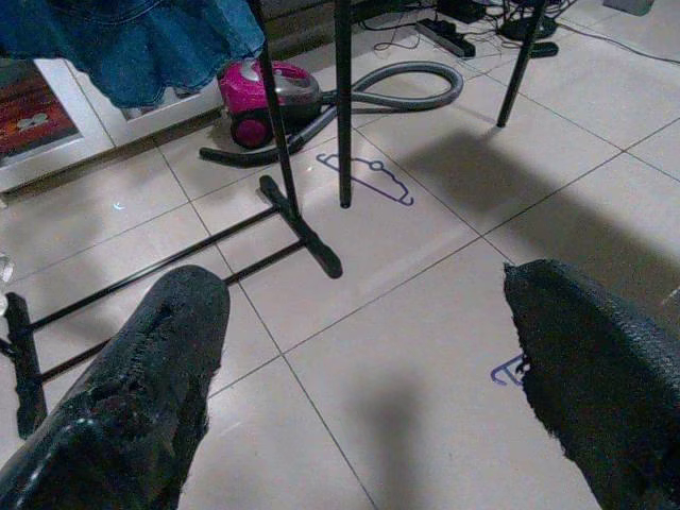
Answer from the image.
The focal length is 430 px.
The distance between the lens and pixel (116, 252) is 104.5 centimetres.
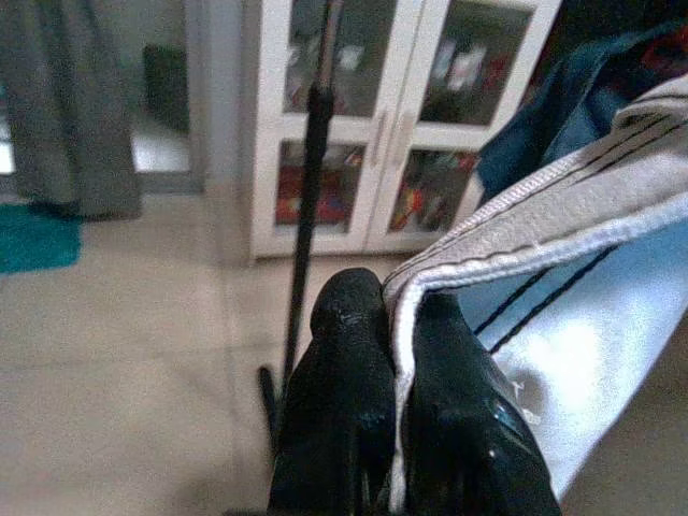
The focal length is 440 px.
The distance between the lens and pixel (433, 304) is 7.0 centimetres.
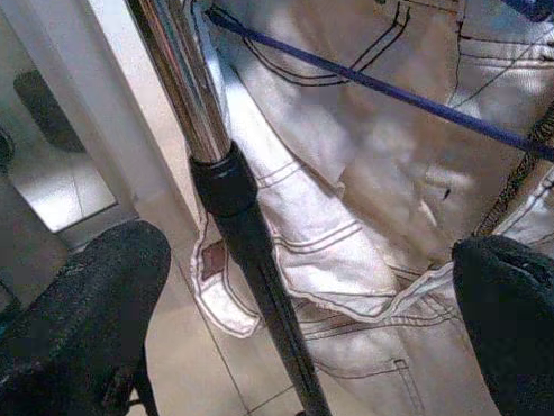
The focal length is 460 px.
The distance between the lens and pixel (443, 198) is 26.1 centimetres.
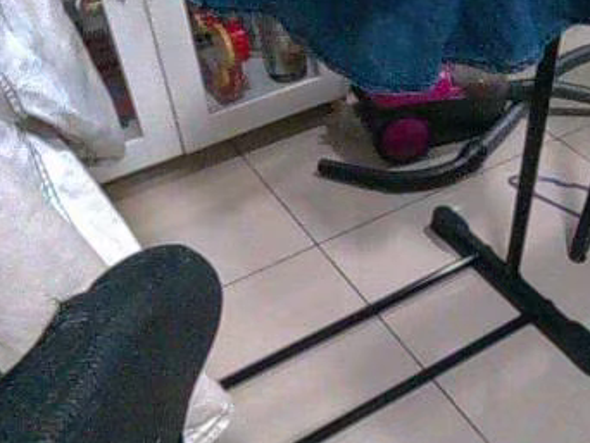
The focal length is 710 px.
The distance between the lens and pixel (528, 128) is 85.0 centimetres.
